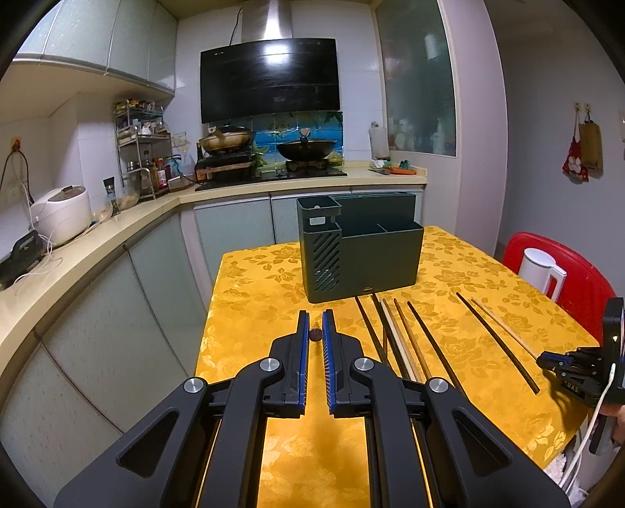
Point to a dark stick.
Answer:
(315,335)

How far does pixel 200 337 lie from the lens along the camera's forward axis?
3.606ft

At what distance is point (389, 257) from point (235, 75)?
1393 millimetres

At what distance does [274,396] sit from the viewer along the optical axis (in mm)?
62

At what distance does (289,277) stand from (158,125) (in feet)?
4.515

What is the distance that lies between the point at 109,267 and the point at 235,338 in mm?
485

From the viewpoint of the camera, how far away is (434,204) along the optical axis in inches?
39.46

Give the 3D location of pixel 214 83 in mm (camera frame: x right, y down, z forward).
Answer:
(-580, -1039, 1057)

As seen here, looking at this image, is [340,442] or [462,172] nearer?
[340,442]

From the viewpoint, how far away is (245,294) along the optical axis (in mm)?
435

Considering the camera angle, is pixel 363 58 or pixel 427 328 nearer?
pixel 427 328

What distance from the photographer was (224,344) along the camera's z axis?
31.7 cm

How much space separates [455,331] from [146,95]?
1.684 metres

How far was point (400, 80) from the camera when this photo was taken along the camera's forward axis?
103.9cm

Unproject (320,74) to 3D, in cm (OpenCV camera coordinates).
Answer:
(4.8, -109.1, 111.7)

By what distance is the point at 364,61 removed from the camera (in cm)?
118.6

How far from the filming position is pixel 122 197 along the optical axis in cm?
87.1

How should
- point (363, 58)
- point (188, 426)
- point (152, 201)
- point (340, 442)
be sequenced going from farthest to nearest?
point (363, 58) > point (152, 201) > point (340, 442) > point (188, 426)
